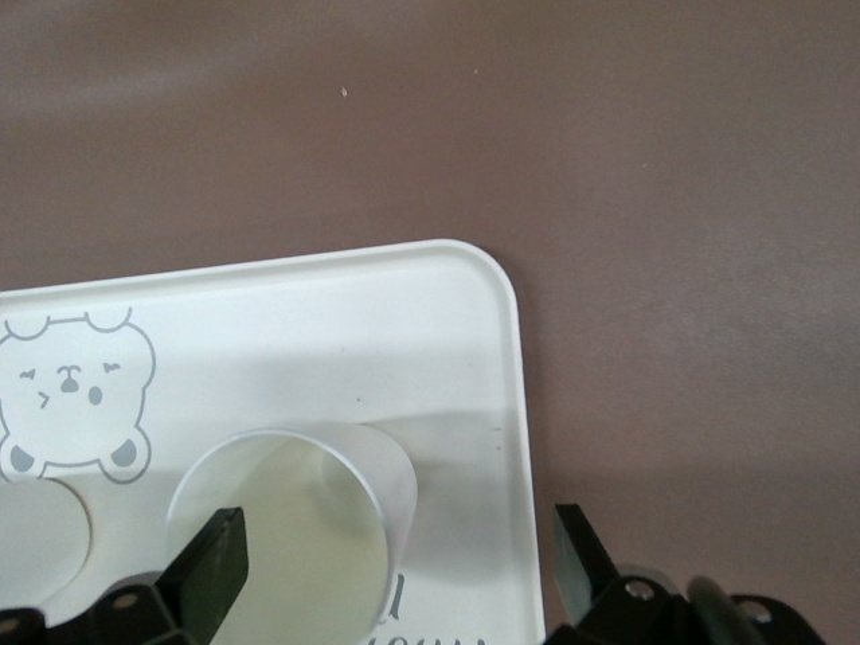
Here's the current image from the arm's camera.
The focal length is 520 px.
(1) In gripper coordinates, how is the tray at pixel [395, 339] offset from the fingertips in inches?
Solution: That's 0.2 in left, 1.7 in up and 3.2 in forward.
